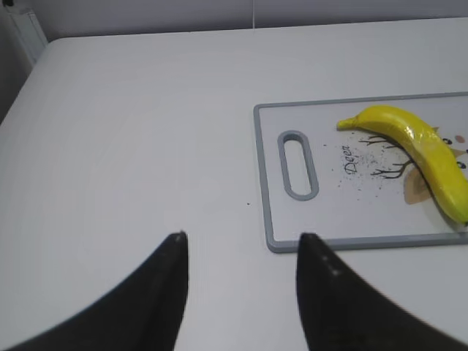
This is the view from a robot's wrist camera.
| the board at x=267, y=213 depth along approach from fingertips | 26 cm |
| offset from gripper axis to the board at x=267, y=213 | Right by 3 cm and down by 12 cm |
